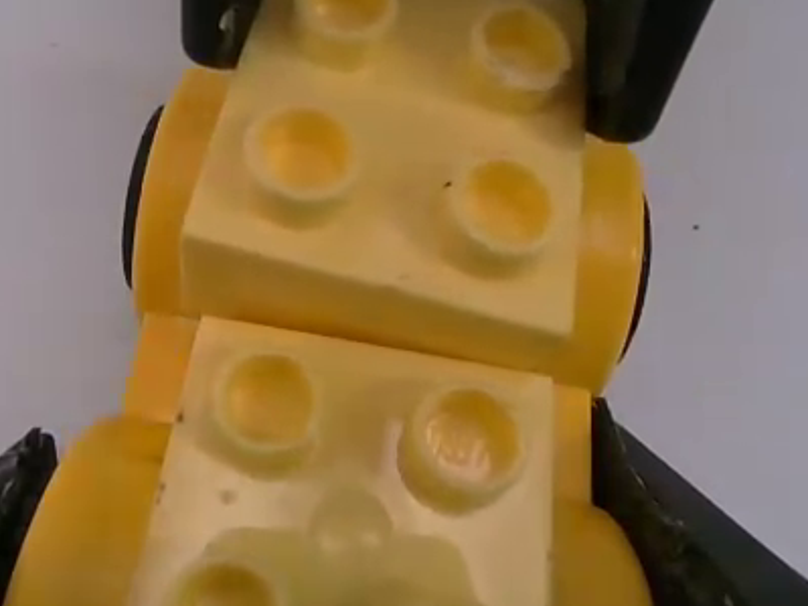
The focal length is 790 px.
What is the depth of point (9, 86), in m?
0.133
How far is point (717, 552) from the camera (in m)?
0.061
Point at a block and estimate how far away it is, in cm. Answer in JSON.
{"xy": [355, 495], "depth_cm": 6.1}
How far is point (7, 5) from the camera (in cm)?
14.2
